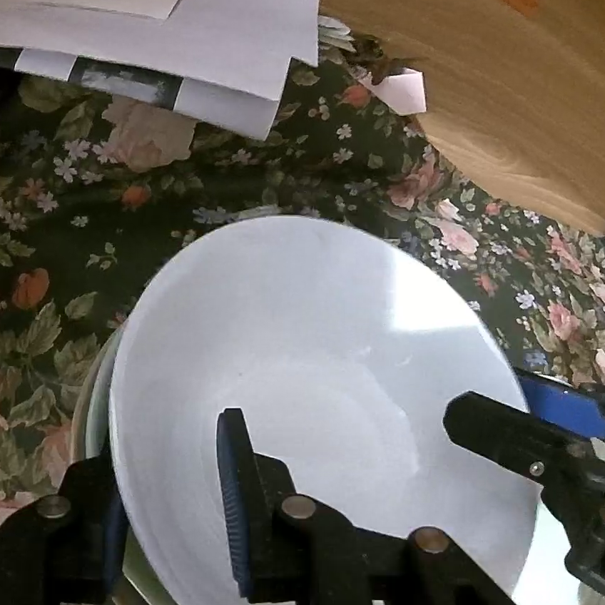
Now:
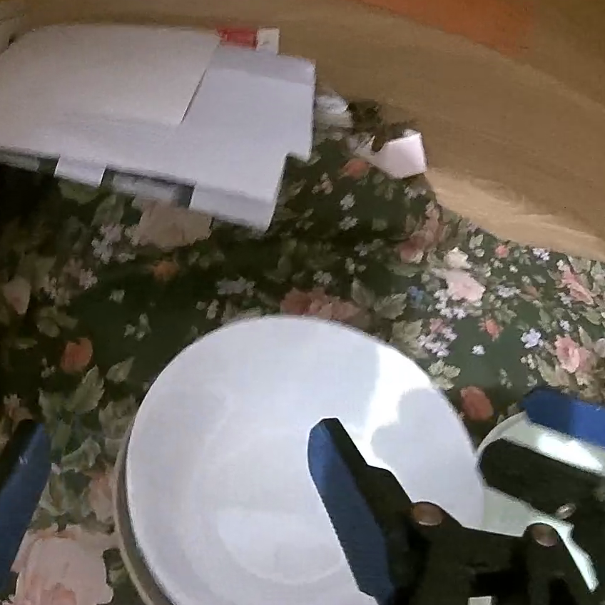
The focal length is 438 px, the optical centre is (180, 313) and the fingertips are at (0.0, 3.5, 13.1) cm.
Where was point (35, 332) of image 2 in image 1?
out of view
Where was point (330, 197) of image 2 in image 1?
[327, 124]
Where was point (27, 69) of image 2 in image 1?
out of view
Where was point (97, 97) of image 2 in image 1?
out of view
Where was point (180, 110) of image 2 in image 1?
[168, 6]
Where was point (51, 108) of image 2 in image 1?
[18, 2]
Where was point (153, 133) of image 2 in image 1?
[134, 27]
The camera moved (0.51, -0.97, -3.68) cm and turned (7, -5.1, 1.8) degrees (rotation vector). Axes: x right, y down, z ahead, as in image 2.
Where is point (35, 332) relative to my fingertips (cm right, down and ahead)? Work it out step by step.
In image 1: out of view, so can't triangulate
Depth by eye ≈ 26.5 cm
Right of the camera ≈ -9.1 cm
Down from the camera ≈ 1.2 cm
Offset = (right, down, depth) − fingertips = (-9.1, 1.2, 26.5) − (0.0, 3.5, 13.1) = (-9.1, -2.3, 13.4) cm
Is that point where the fingertips would close? no
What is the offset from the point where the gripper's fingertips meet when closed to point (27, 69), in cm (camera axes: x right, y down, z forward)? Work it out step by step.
In image 1: out of view, so can't triangulate
Depth by eye ≈ 24.1 cm
Right of the camera ≈ -10.0 cm
Down from the camera ≈ -15.9 cm
Offset = (right, down, depth) − fingertips = (-10.0, -15.9, 24.1) − (0.0, 3.5, 13.1) = (-10.0, -19.4, 11.0) cm
Is that point where the fingertips would close? no
